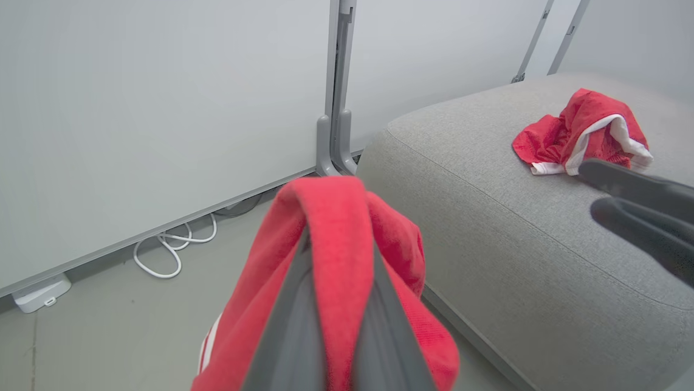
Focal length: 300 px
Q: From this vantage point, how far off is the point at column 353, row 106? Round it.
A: The point at column 353, row 106 has a depth from the camera of 34 inches.
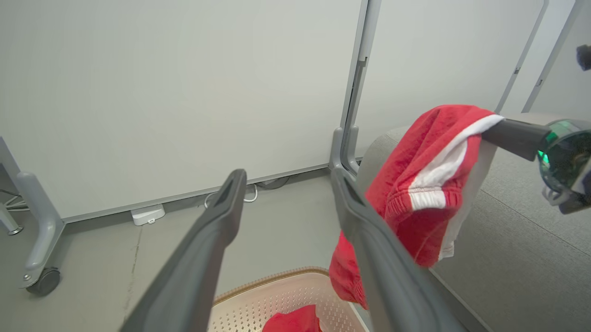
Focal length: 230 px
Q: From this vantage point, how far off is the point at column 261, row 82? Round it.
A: The point at column 261, row 82 has a depth from the camera of 27 inches.
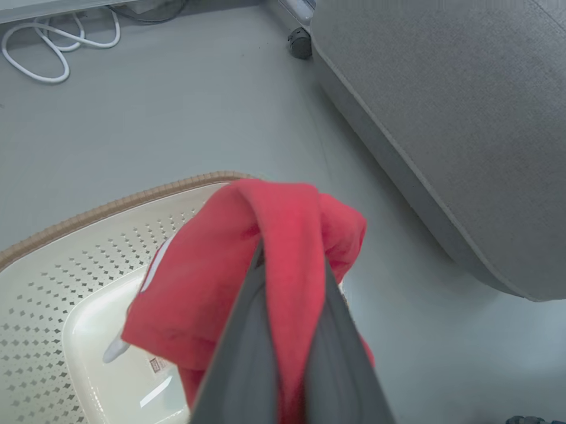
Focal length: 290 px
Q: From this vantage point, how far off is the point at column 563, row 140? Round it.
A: The point at column 563, row 140 has a depth from the camera of 10 inches.
